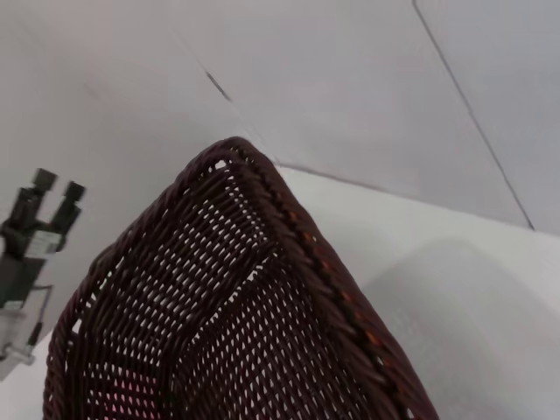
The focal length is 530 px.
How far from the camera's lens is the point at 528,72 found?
29.3 cm

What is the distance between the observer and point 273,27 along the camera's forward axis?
45.3 centimetres

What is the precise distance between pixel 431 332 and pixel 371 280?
0.292 feet

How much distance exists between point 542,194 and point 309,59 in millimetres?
213

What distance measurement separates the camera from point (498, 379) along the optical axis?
359 mm

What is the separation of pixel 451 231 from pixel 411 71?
0.168 metres

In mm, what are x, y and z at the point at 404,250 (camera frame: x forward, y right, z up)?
(492, 110, -37)

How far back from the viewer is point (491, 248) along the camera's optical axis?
1.432ft

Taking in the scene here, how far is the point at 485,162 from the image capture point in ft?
1.278

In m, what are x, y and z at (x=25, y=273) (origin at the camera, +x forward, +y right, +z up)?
(0.493, -0.240, -0.057)

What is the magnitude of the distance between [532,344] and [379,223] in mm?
204

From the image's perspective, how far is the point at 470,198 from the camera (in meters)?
0.446

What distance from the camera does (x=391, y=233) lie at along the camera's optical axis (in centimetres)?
51.8

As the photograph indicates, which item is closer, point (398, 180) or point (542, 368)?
point (542, 368)

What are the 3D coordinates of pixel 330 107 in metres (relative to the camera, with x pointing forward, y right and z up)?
(0.492, 0.041, 0.097)

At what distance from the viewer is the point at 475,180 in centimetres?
41.8

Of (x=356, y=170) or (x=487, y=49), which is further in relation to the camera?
(x=356, y=170)

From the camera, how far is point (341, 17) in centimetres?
37.6

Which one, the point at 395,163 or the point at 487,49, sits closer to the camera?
the point at 487,49

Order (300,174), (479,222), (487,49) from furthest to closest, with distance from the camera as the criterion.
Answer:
(300,174) → (479,222) → (487,49)

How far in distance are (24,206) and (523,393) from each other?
42.5cm

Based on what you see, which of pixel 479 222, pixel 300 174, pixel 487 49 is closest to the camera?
pixel 487 49

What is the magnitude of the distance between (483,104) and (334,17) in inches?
4.81
